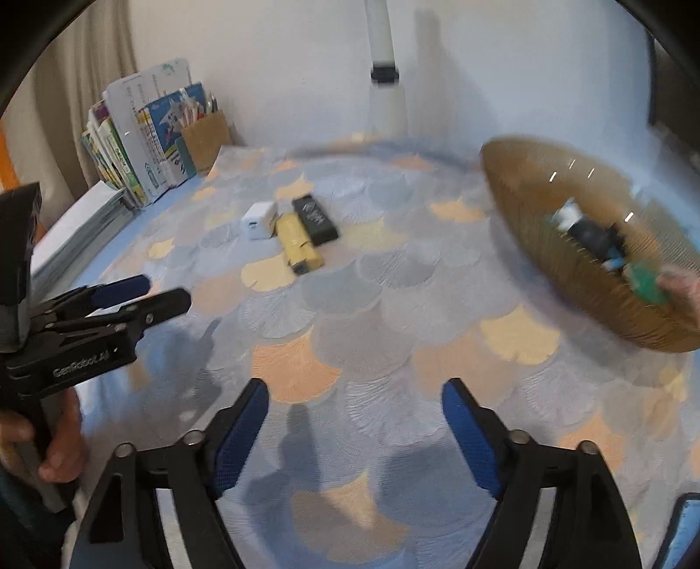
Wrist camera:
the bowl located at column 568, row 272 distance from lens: 11 cm
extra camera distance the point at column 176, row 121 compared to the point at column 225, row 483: 30 cm
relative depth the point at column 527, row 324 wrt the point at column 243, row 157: -25 cm
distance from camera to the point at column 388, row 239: 22 cm
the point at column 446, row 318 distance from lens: 17 cm
